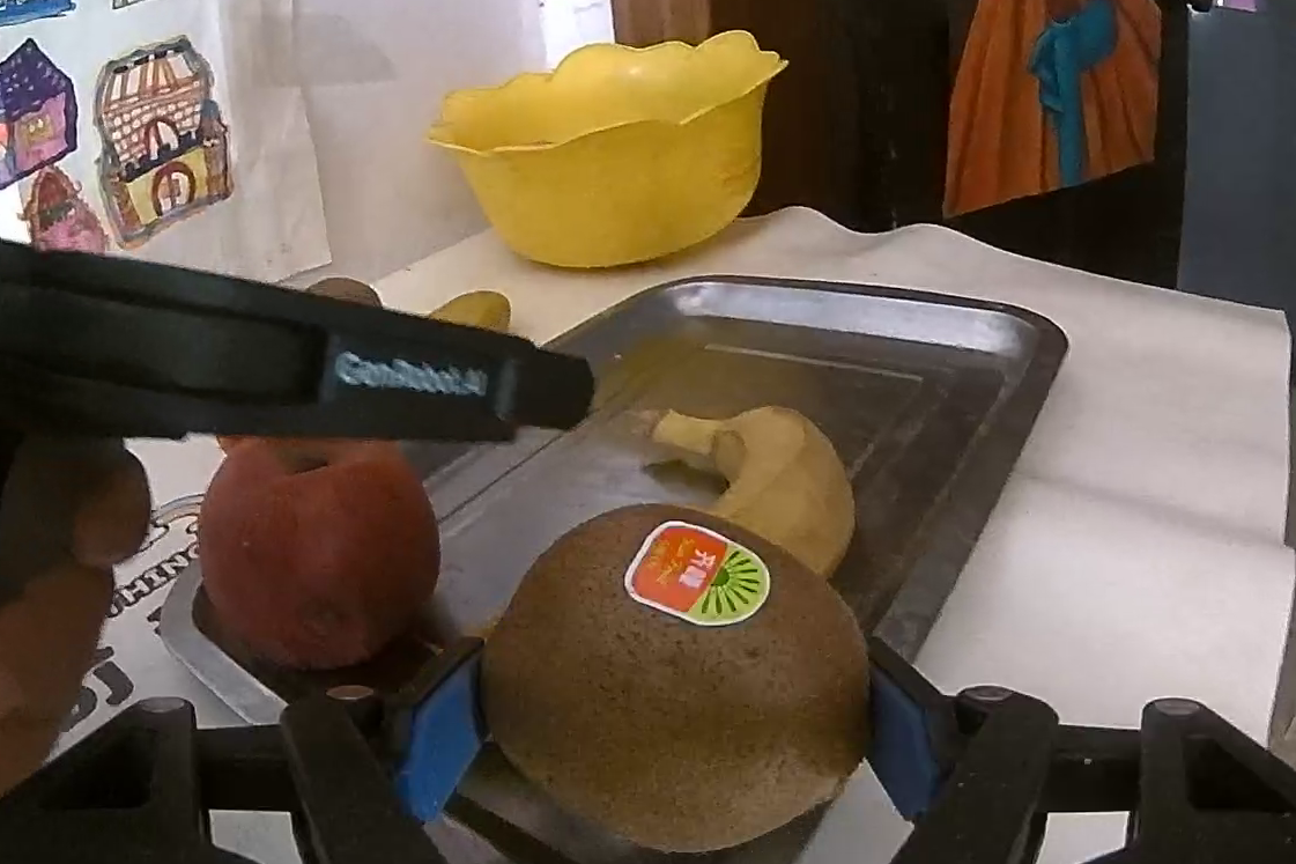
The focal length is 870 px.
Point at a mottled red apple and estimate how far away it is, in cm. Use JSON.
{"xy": [316, 539], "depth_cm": 19.5}
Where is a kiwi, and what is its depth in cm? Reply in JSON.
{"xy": [689, 738], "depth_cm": 10.7}
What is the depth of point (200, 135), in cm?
40.1
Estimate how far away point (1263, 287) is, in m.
1.457
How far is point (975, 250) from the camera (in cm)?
46.8
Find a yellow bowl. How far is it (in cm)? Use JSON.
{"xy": [631, 153], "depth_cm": 41.7}
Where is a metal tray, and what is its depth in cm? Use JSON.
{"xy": [926, 388], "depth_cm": 32.1}
